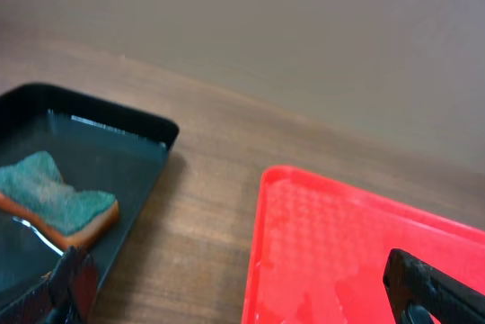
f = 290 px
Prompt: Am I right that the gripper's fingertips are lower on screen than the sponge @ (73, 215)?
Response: Yes.

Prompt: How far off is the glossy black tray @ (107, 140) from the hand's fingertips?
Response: Around 304 mm to the glossy black tray @ (107, 140).

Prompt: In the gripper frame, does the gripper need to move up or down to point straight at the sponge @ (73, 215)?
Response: In the gripper frame, the vertical direction toward the sponge @ (73, 215) is down.

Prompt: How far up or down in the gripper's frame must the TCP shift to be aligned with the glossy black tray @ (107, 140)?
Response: The gripper's vertical error to the glossy black tray @ (107, 140), expressed in its own frame, is 57 mm down.

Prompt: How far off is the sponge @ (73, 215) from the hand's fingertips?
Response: Around 180 mm to the sponge @ (73, 215).

